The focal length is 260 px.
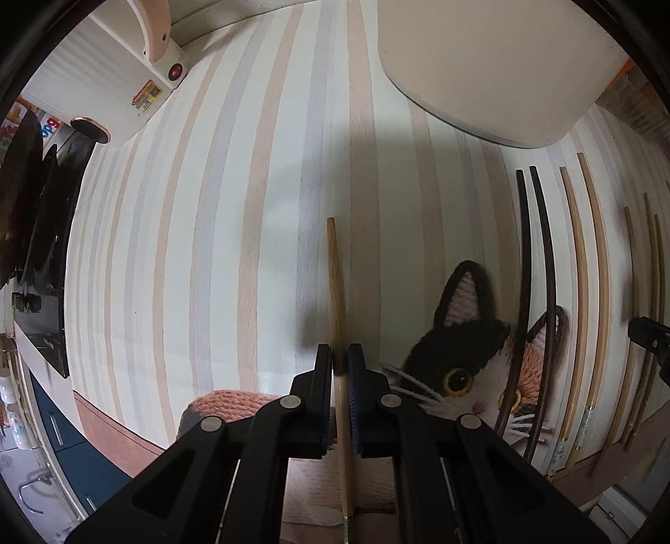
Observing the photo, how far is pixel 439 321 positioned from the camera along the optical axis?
11.1 centimetres

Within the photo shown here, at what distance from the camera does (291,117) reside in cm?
13.1

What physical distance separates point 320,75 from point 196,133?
0.325 feet

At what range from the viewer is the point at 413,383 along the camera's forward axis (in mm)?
111

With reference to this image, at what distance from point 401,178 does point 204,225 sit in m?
0.114

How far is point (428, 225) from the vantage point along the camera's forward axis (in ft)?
0.377

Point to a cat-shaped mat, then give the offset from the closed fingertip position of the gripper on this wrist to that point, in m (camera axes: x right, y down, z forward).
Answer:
[469,360], offset (0.064, 0.002, -0.024)

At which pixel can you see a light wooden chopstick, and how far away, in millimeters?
[335,272], 119 millimeters

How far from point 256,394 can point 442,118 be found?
0.609ft

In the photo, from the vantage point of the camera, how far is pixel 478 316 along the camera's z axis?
108 millimetres

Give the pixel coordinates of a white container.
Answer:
(494, 67)

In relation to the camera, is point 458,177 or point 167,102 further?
point 167,102

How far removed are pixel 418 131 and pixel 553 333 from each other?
0.135 m

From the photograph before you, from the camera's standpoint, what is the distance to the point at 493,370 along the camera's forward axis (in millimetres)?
104

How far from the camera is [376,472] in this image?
0.353 ft

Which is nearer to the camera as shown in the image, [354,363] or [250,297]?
[354,363]

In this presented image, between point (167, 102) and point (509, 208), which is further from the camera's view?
point (167, 102)

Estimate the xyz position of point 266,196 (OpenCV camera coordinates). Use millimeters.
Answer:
(-38, -47, 129)

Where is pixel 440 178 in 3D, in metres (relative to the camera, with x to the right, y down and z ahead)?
(0.053, -0.054, 0.115)

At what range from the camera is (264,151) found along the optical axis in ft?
0.433
